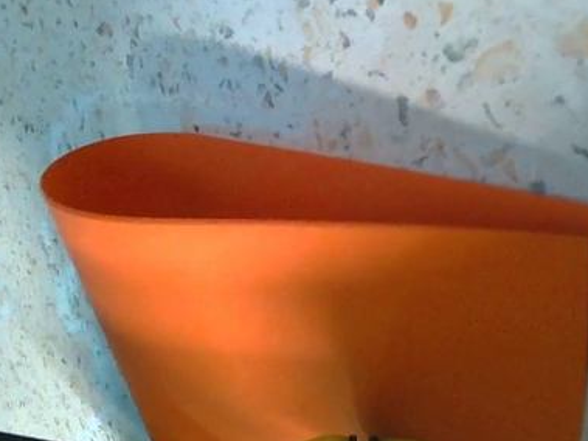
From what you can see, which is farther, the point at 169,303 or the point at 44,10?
the point at 44,10

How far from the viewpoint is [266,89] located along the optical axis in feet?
0.301

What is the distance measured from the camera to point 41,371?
0.218 m

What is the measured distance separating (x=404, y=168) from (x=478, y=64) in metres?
0.016

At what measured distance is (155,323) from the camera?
0.107 metres

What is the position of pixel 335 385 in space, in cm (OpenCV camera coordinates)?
(0.6, 2.4, 8.8)

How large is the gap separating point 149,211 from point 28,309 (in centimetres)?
11.6

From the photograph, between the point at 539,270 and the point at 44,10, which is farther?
the point at 44,10

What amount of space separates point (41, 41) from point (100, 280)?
0.069 m

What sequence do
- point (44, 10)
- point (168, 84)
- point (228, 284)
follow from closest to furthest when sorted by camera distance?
point (228, 284) < point (168, 84) < point (44, 10)

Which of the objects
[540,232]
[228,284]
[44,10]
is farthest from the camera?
[44,10]

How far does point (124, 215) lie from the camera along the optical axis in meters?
0.118

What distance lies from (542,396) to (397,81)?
41 millimetres

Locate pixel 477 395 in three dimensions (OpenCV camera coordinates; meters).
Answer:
(0.023, 0.022, 0.073)

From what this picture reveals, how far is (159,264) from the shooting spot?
9.8 centimetres

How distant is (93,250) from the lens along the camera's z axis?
0.106m

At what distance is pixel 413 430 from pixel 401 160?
0.038 metres

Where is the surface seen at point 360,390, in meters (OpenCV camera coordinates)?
(0.010, 0.024, 0.086)

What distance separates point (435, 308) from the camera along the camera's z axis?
0.073 meters

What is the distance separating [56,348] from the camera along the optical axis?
0.650 ft

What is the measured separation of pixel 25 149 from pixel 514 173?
146mm

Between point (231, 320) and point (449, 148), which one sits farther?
point (231, 320)

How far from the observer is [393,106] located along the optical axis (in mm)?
75
